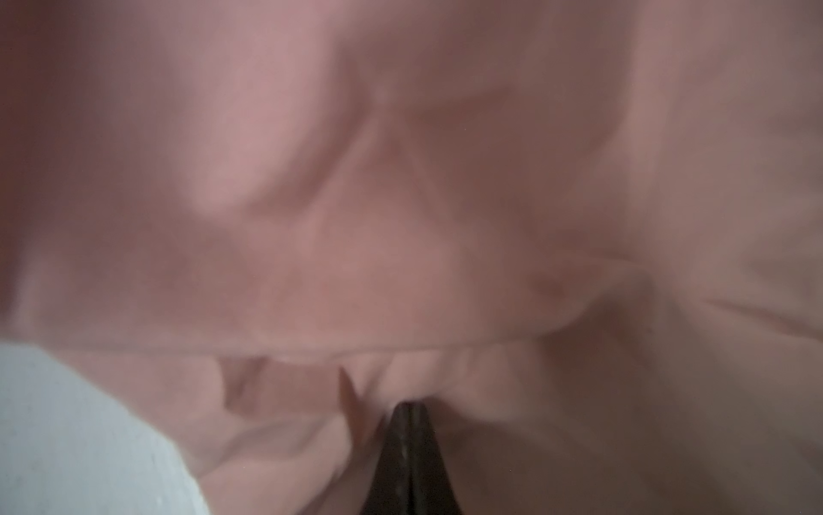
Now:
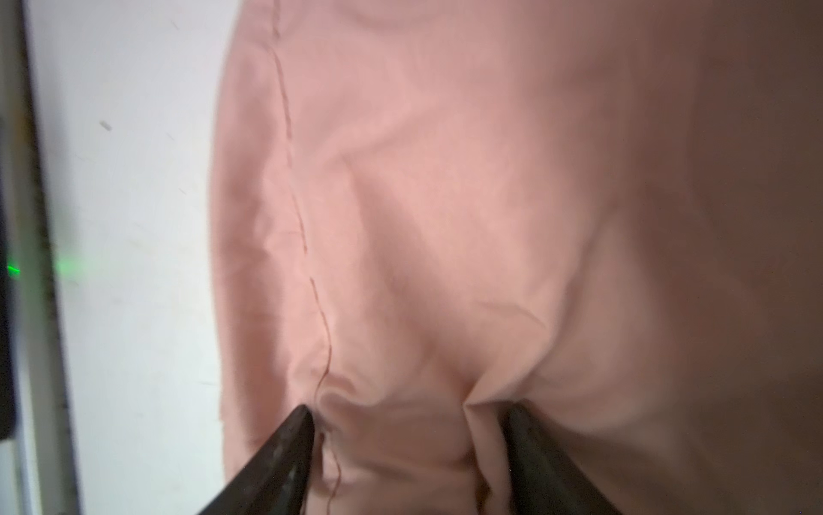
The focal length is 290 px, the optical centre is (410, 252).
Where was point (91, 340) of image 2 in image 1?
out of view
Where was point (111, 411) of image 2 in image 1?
out of view
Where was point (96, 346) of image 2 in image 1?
out of view
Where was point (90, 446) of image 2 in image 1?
out of view
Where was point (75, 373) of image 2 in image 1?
out of view
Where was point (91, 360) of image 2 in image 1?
out of view
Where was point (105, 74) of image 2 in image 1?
out of view
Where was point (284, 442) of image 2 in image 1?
on the gripper
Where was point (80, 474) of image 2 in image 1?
out of view
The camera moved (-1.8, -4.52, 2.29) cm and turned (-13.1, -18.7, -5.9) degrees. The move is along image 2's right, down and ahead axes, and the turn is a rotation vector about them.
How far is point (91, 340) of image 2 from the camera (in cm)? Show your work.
Same point in image 1: out of view, so can't triangulate
Depth ~ 16.0 cm
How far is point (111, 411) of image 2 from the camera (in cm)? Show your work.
Same point in image 1: out of view, so can't triangulate
Depth ~ 15.3 cm
